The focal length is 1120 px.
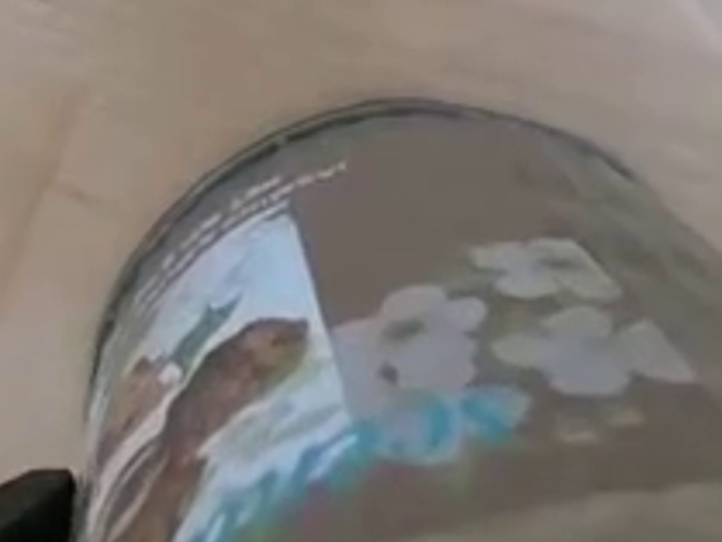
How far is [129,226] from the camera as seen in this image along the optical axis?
0.132 meters

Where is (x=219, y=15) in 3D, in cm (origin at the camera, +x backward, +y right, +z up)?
(-12.5, -1.6, 2.8)

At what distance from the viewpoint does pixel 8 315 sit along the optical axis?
13.3 cm

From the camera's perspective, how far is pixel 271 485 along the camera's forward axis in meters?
0.073

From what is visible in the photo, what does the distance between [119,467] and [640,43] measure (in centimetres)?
8.0

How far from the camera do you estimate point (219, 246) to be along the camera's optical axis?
113 millimetres

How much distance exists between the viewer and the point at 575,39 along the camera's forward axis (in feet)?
0.433

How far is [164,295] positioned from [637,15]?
0.064 m

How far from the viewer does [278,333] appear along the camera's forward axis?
0.089 metres

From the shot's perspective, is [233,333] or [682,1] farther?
[682,1]

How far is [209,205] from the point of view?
12.6 cm

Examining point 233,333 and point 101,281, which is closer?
point 233,333

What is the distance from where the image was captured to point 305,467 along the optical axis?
0.073 m

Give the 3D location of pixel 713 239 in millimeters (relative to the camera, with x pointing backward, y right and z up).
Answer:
(-144, 45, 4)

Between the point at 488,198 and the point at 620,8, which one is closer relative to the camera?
the point at 488,198

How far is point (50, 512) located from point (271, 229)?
0.033 meters

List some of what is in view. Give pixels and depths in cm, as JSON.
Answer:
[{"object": "labelled tin", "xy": [443, 523], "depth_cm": 6.2}]
